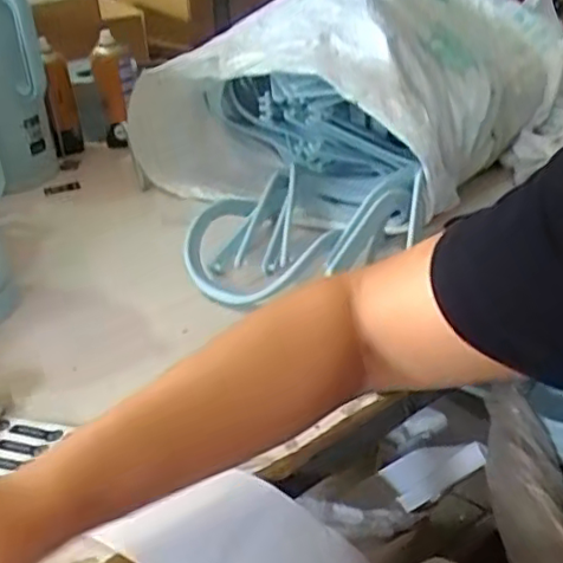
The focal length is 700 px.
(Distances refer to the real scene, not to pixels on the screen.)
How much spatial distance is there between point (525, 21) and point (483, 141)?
8.28 inches

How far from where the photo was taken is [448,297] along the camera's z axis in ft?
1.103

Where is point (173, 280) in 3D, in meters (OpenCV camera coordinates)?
(-0.125, -0.001, 0.808)

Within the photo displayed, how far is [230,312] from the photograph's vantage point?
728 mm

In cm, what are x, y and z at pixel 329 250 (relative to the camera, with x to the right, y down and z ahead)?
(5.0, -3.2, 72.8)

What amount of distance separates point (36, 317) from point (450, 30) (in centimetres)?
60.5

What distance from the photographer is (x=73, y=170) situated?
1123 millimetres

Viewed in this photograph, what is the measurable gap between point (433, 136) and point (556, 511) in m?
0.398

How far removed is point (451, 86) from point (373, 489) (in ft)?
1.717

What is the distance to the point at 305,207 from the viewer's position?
877 mm

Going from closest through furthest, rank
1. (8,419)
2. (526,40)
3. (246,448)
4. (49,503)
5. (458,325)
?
(49,503), (458,325), (246,448), (8,419), (526,40)

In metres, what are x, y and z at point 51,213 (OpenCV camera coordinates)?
(-0.322, -0.095, 0.977)

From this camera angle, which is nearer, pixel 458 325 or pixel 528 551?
pixel 458 325

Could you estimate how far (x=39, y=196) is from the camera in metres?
1.037

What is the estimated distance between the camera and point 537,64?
0.921 meters

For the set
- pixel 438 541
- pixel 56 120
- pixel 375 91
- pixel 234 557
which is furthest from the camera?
pixel 438 541

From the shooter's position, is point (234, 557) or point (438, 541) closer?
point (234, 557)

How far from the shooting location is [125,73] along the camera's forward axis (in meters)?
1.166

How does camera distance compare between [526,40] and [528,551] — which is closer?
[528,551]

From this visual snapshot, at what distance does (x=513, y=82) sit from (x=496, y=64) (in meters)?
0.032

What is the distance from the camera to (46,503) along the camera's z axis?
11.60 inches

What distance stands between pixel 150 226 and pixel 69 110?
270mm

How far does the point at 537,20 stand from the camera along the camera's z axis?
94.0cm
